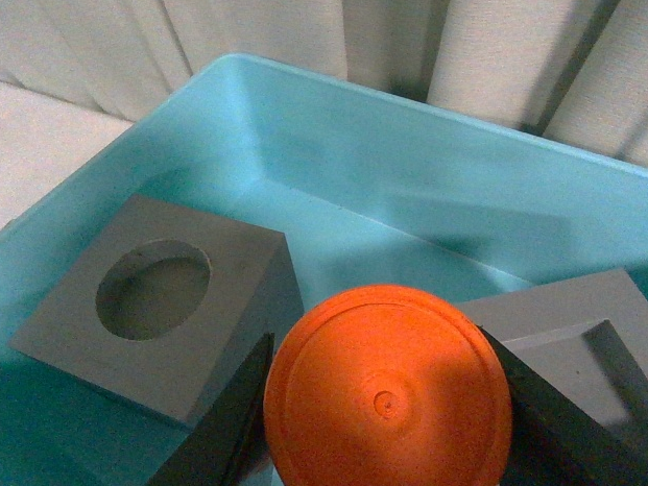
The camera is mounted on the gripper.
The camera depth at the orange cylinder at [388, 391] is 7.7 centimeters.
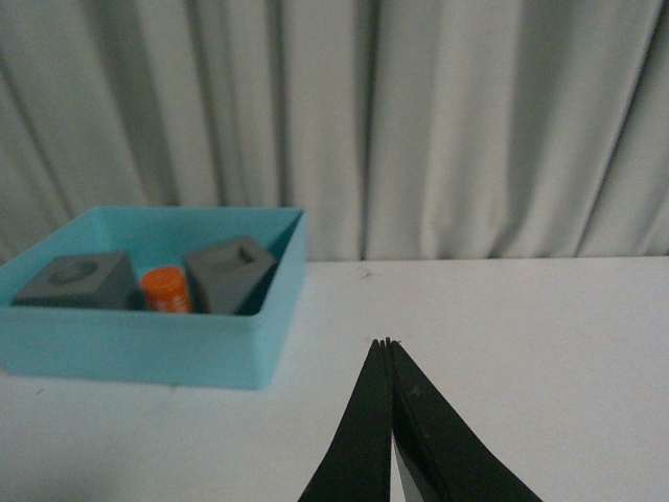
The camera depth at the spot at pixel [459, 470] is 6.2 centimeters.
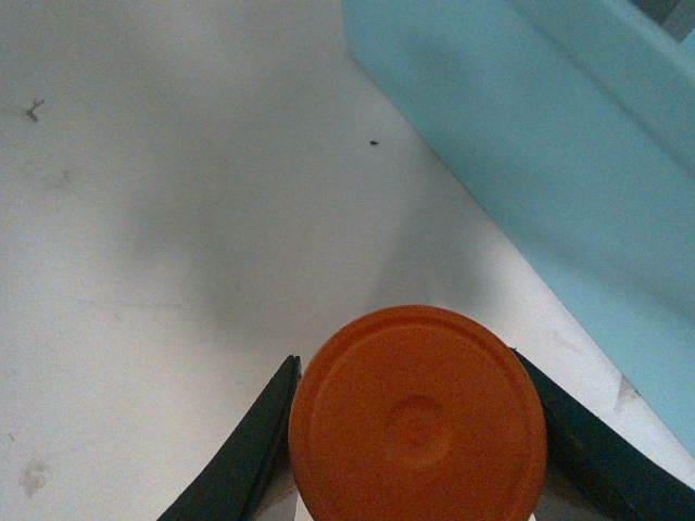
The camera depth at the spot at pixel [535, 20] is 9.4 centimeters.
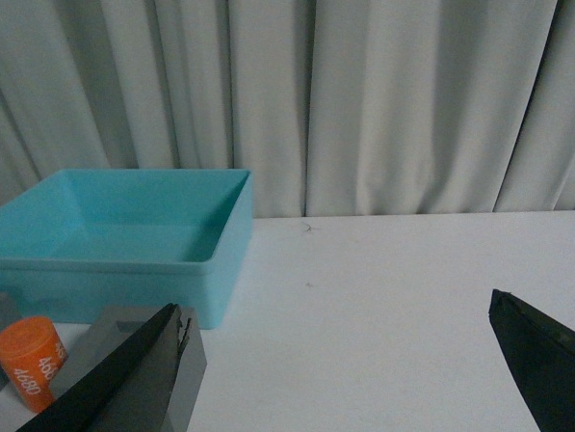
The camera depth at the spot at pixel [54, 118] is 55.9 centimeters.
